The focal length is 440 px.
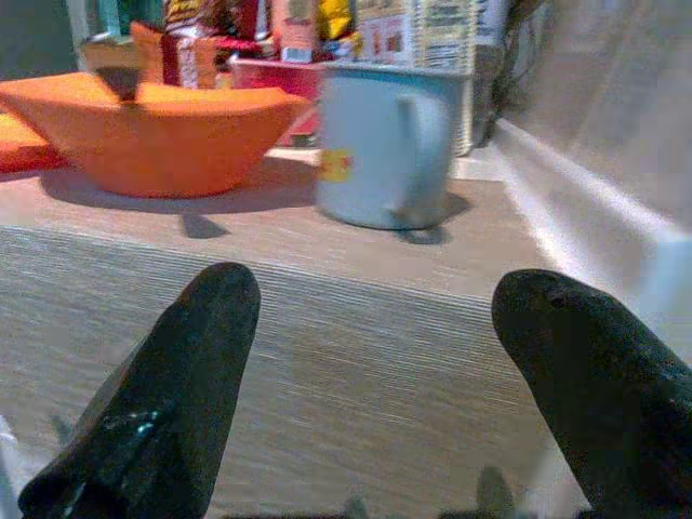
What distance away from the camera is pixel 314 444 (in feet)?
0.72

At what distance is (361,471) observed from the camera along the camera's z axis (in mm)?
219

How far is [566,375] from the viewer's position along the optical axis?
78mm

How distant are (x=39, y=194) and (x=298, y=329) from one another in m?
0.17

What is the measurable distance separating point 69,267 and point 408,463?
0.603ft

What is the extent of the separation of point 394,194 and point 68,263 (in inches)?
6.20

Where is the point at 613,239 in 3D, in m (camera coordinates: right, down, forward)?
(0.110, -0.006, 0.181)

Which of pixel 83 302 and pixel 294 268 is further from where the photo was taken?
pixel 83 302

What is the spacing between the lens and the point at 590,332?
0.07m

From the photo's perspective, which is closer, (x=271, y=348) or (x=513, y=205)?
(x=271, y=348)

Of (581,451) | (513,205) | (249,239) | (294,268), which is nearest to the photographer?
(581,451)

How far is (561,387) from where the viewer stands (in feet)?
0.26

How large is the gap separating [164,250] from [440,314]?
0.393 ft

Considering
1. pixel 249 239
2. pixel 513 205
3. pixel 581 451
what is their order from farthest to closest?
1. pixel 513 205
2. pixel 249 239
3. pixel 581 451

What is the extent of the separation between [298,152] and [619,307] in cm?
37.7

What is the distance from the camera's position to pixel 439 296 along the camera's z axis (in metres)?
0.17

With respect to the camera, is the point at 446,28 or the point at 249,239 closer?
the point at 249,239

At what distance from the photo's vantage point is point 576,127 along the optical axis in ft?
0.94

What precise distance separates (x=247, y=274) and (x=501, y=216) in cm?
21.0

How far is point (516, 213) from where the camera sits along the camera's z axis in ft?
0.91

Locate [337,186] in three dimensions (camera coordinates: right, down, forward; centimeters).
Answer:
(-0.5, -3.6, 23.2)

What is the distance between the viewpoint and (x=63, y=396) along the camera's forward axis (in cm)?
25.2

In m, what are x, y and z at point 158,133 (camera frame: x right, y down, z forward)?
(-0.087, -0.056, 0.202)
